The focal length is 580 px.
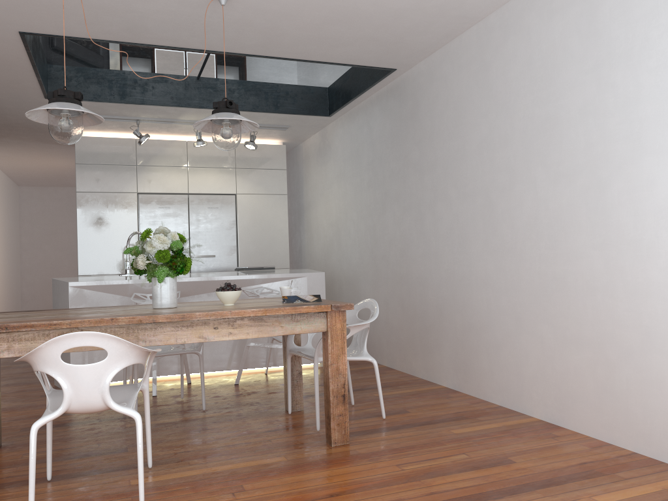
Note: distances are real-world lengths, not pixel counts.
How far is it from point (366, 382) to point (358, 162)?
2.24m

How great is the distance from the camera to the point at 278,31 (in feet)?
12.7

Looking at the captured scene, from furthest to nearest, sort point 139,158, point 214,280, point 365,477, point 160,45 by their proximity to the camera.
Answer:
point 139,158, point 214,280, point 160,45, point 365,477

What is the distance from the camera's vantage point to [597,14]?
289 cm

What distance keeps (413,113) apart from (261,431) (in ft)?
9.03

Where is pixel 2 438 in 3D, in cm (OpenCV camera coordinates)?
(-191, 108, 333)

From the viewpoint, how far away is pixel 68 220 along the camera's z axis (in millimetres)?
10481

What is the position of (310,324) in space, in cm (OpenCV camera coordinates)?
(-12, 38, 297)

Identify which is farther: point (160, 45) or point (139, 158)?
point (139, 158)

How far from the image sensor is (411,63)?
180 inches

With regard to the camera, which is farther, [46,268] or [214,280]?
[46,268]

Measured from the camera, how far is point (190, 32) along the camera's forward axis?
3.84 m

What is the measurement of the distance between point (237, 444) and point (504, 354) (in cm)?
173

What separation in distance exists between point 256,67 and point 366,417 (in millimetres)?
3454

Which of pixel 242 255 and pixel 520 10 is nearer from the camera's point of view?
pixel 520 10

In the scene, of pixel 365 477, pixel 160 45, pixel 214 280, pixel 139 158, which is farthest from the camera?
pixel 139 158

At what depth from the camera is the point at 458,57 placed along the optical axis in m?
4.06

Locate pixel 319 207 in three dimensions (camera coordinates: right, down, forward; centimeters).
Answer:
(-17, -51, 684)

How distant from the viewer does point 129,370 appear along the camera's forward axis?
186 inches

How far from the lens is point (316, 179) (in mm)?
6905

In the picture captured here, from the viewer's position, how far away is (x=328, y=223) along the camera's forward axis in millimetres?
6567

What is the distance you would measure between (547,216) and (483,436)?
1.26m

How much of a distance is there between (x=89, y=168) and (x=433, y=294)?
4.15m
